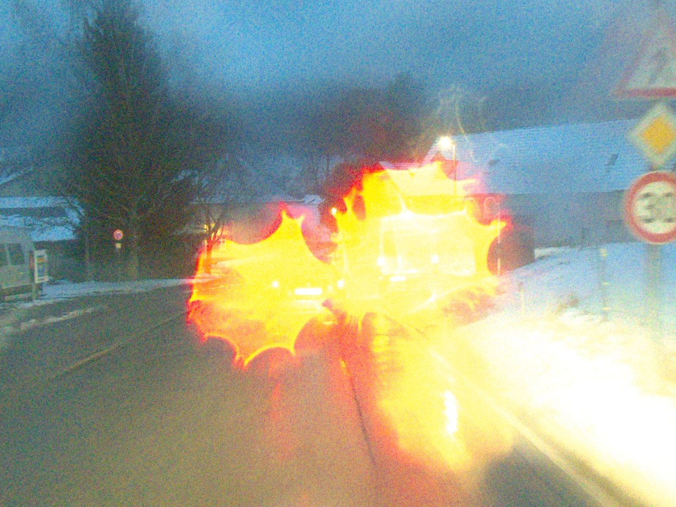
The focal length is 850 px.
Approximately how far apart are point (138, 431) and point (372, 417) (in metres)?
2.20

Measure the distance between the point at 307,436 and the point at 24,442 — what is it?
2.68 metres

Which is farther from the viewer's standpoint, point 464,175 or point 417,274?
point 464,175

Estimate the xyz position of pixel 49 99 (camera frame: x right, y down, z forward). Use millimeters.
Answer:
(-14567, -7405, 42810)

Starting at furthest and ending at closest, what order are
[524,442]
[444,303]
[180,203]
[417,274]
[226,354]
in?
[180,203] > [417,274] > [444,303] > [226,354] > [524,442]

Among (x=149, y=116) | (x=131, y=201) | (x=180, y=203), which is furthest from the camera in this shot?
(x=180, y=203)

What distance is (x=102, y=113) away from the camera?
132ft

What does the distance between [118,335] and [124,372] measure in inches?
256

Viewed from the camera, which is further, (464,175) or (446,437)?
(464,175)

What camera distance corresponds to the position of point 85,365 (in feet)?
45.4

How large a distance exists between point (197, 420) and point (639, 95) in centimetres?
497

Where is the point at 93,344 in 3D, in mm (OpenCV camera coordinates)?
(-4868, 1711, 16873)

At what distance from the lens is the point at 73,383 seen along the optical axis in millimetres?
11741

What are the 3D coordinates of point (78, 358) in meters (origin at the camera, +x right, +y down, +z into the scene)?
(-4.46, 1.72, 14.59)

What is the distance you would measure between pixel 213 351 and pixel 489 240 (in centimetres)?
2611

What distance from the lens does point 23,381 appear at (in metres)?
12.1

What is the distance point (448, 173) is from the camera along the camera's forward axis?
2831 inches

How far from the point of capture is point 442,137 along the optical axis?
249ft

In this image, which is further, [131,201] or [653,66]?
[131,201]

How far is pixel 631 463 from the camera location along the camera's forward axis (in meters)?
5.94

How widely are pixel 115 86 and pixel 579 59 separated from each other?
3176 cm

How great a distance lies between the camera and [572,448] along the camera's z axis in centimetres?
676

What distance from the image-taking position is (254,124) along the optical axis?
43.5 meters
